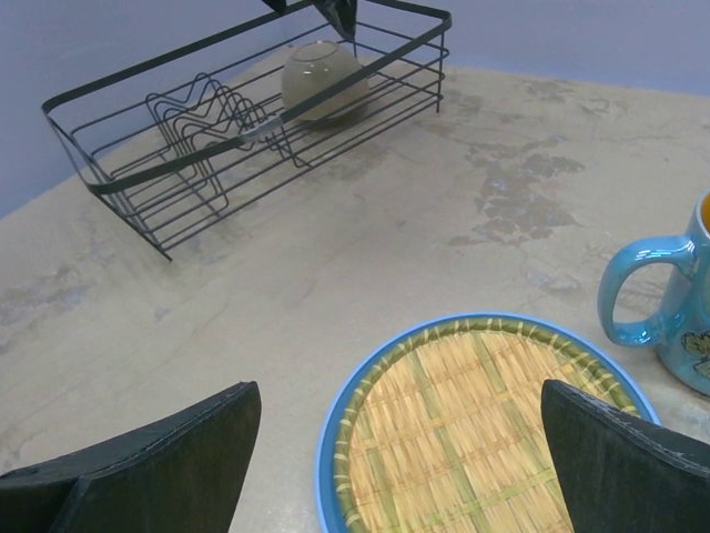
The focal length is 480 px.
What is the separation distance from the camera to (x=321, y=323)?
15.76 inches

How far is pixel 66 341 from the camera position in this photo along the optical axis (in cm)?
45.4

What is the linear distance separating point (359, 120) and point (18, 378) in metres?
0.45

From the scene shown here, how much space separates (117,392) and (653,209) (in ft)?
1.58

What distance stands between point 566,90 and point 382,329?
416mm

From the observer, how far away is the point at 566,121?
0.53 m

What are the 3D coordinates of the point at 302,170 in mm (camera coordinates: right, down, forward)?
(-60, -112, 572)

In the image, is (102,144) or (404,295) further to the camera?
(102,144)

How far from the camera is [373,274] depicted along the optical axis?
0.43m

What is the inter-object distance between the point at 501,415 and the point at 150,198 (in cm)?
48.0

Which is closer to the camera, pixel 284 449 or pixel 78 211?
pixel 284 449

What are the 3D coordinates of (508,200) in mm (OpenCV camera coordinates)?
(150, -64, 458)

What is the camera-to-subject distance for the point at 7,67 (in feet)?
2.04

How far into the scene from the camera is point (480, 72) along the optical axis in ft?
2.17

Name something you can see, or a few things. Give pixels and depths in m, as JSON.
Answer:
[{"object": "plate", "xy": [469, 428], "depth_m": 0.291}]

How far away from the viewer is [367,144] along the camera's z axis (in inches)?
23.07

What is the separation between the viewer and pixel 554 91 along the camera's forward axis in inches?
23.17
